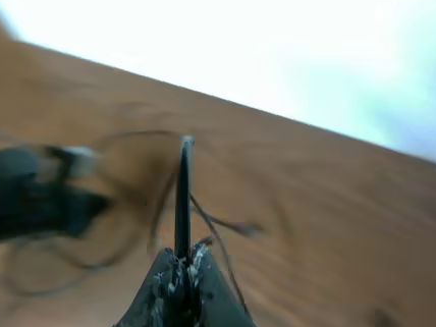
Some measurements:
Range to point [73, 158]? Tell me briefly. Point [73, 158] is at a depth of 45.5 centimetres.
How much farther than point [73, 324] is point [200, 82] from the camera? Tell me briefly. The front-to-back separation from point [73, 324] back to point [200, 82] is 17.9 centimetres.
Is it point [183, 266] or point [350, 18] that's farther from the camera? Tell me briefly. Of point [183, 266] and point [350, 18], the one sitting further away is point [350, 18].
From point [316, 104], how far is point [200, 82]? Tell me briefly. Point [316, 104] and point [200, 82] sit about 24.6 centimetres from each other.
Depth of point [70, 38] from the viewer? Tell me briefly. In camera coordinates, point [70, 38] has a depth of 81.3 centimetres.
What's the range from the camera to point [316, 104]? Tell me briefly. From the viewpoint of this photo, point [316, 104] is 62.1 centimetres away.
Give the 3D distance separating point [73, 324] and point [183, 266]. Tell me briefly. The actual distance between point [73, 324] and point [183, 266] is close to 57.5 centimetres.
